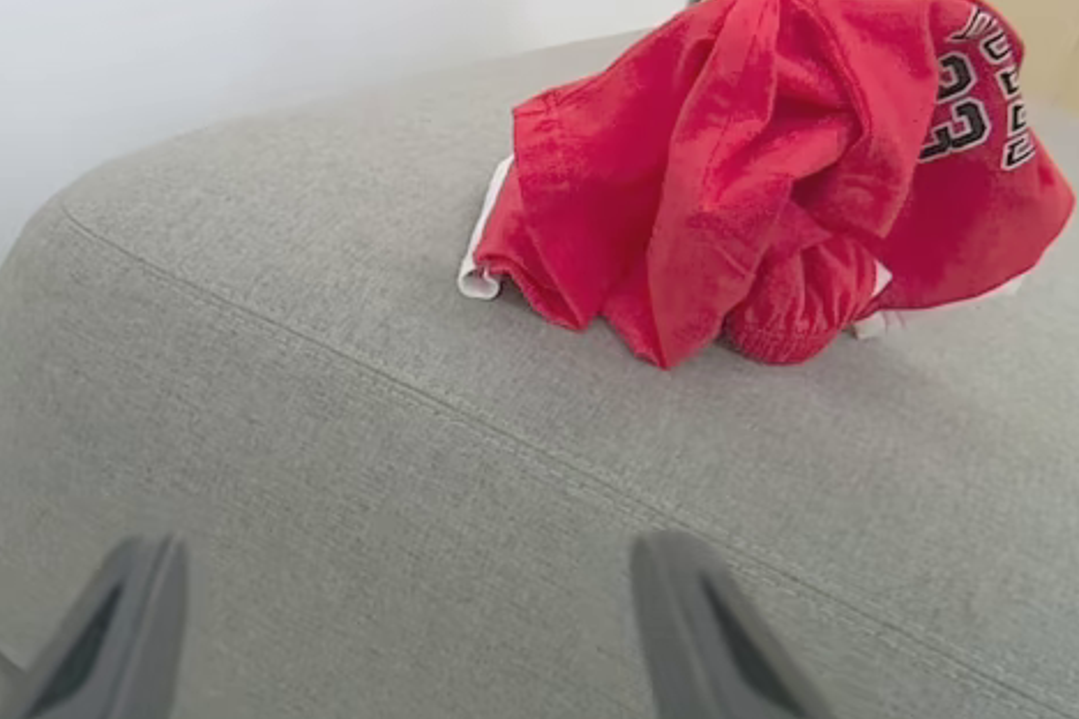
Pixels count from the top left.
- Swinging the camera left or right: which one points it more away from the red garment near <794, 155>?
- Left.
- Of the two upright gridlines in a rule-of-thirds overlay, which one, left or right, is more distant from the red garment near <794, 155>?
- Left.
